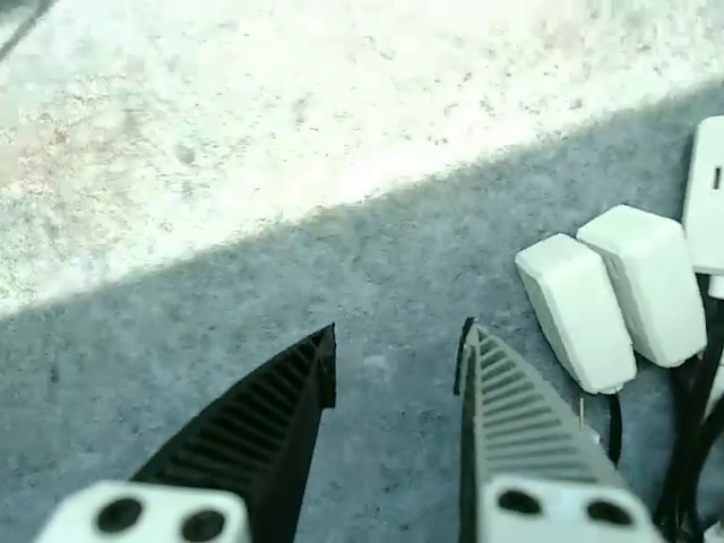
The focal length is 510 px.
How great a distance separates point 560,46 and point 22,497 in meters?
0.29

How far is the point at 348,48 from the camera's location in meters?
0.17

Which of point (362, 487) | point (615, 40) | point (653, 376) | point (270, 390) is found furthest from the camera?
point (362, 487)

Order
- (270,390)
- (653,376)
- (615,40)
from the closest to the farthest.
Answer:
(270,390) < (615,40) < (653,376)

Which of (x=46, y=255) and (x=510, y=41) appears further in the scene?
(x=46, y=255)

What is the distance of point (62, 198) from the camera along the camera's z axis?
7.54 inches

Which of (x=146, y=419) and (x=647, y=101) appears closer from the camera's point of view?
(x=647, y=101)

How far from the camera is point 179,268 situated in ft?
0.64

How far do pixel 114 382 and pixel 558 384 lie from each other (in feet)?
0.58

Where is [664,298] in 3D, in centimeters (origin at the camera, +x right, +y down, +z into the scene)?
(9.5, 0.8, 16.1)

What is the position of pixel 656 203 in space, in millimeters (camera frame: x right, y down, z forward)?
(103, -24, 179)

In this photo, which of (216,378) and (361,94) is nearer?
(361,94)

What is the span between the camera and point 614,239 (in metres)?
0.16

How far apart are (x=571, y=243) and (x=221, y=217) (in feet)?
0.41

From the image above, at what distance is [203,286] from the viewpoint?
197mm

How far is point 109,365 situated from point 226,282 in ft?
0.21

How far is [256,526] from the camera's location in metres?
0.08

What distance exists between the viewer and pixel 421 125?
0.579ft

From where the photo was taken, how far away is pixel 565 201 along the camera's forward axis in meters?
0.18

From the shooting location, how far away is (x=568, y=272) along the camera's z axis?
16.6 centimetres

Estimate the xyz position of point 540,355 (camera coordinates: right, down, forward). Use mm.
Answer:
(68, 32, 196)

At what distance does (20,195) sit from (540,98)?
0.19m
